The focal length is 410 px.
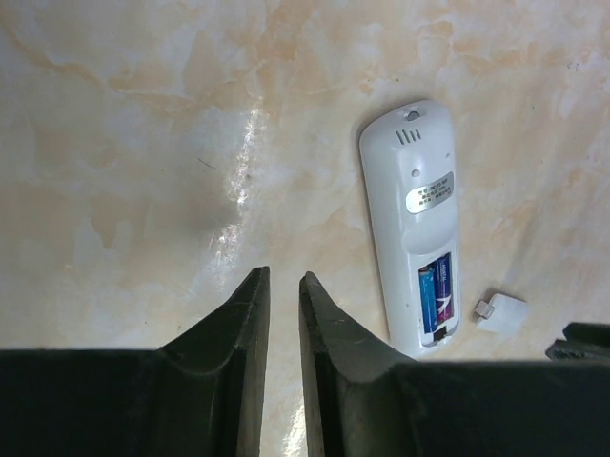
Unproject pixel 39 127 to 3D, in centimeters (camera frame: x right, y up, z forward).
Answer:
(-8.3, 3.2, 12.2)

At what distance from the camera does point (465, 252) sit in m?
0.251

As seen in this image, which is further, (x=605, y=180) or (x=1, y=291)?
(x=605, y=180)

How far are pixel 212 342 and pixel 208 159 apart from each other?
0.087 meters

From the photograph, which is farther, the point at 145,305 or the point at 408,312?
the point at 408,312

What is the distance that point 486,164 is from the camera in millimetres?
231

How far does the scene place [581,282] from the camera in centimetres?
34.2

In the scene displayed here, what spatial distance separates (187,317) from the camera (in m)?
0.174

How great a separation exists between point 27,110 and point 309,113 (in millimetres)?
99

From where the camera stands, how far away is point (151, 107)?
13.6cm

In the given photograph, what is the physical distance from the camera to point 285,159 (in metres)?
0.169

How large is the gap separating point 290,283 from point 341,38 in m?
0.108

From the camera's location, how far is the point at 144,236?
152mm

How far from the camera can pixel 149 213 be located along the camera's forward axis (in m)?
0.149

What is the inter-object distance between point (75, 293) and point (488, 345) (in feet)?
0.911

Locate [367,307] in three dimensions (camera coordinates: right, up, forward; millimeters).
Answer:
(34, -44, 228)

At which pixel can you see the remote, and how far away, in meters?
[418, 228], 0.192 meters

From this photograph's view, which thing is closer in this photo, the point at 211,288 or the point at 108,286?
the point at 108,286
